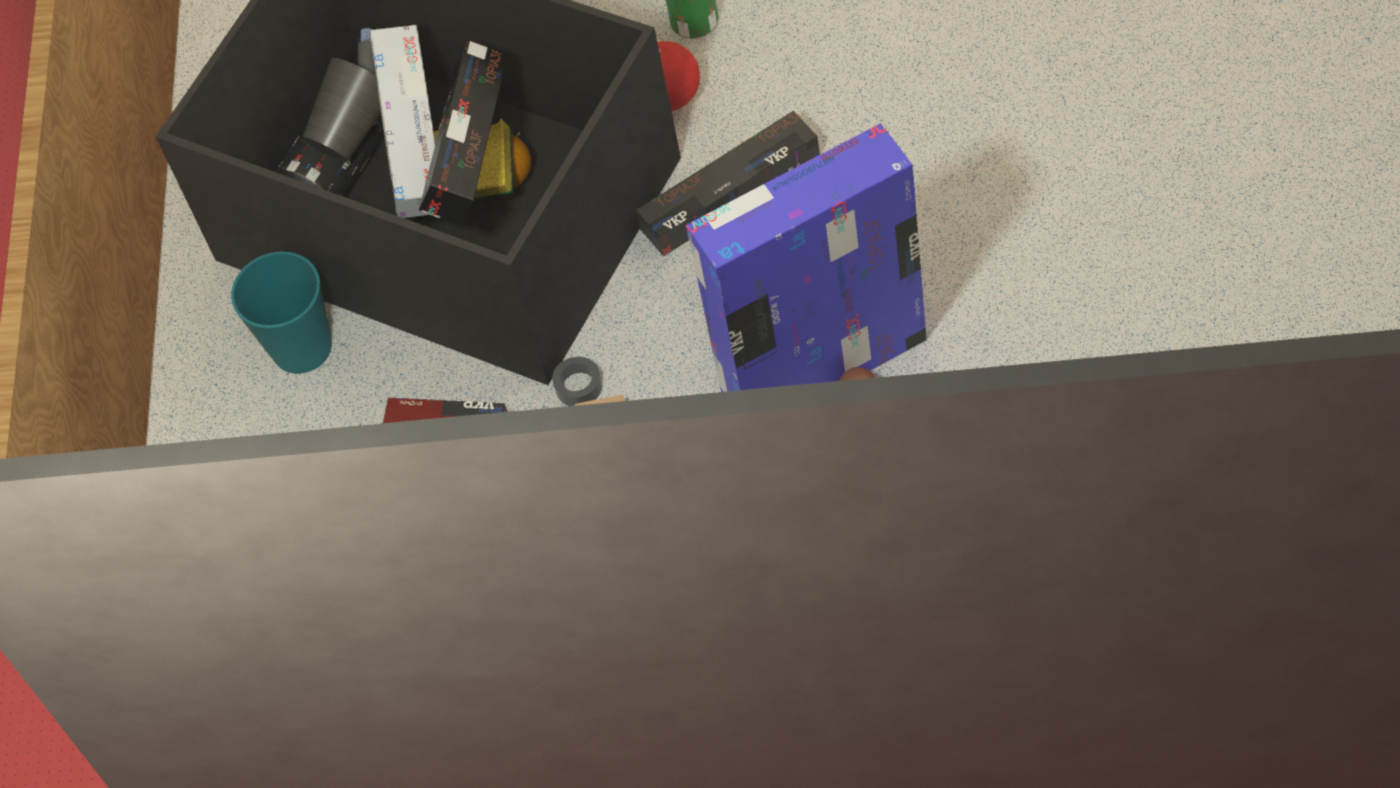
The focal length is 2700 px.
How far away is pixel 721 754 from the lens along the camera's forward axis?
2525mm

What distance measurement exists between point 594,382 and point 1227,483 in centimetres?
77.3

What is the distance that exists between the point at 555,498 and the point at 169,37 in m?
1.41

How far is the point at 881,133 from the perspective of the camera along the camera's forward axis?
2.45m

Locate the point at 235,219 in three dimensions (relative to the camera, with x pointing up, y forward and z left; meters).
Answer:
(0.176, 2.722, 0.468)

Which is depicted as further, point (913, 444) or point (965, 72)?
point (965, 72)

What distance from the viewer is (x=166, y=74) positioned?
3255 millimetres

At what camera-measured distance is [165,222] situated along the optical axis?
2.87 m

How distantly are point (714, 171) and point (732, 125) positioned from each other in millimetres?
94

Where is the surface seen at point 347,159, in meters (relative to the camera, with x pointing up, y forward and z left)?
(0.240, 2.768, 0.361)

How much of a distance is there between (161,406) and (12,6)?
1.57 m

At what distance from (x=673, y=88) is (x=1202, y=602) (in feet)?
2.79

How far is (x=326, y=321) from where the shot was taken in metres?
2.72

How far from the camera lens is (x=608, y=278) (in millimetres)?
2759

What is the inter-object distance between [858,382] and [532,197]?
2.965 ft

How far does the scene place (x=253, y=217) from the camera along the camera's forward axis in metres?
2.70

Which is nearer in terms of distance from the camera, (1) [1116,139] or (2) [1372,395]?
(2) [1372,395]

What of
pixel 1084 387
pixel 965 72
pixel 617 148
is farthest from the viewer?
pixel 965 72

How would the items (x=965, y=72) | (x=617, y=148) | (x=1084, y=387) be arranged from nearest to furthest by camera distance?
(x=1084, y=387) < (x=617, y=148) < (x=965, y=72)

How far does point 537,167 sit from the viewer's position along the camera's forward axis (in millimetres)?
2844

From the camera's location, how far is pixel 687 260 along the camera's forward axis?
276.6 centimetres

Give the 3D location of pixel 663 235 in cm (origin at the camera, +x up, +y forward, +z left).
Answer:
(16.1, 274.2, 3.7)
